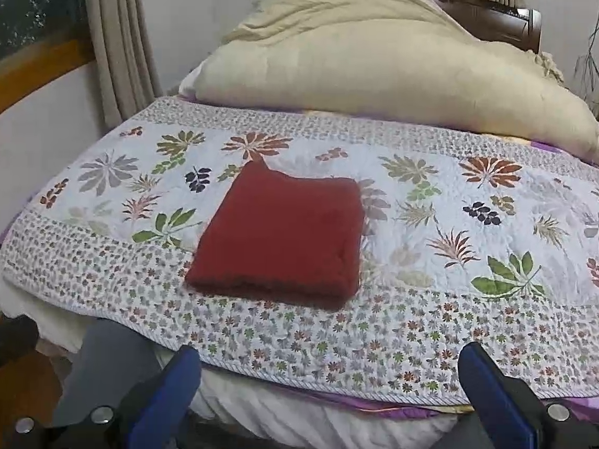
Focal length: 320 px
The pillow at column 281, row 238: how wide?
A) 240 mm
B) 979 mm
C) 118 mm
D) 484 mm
A
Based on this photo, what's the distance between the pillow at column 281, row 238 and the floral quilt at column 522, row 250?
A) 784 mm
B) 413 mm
B
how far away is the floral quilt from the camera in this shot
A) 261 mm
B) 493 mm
B
